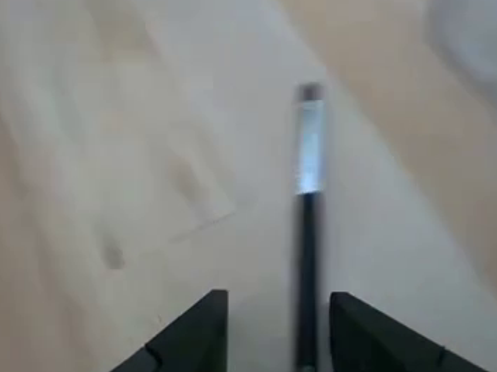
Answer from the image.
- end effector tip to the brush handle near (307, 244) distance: 2 centimeters
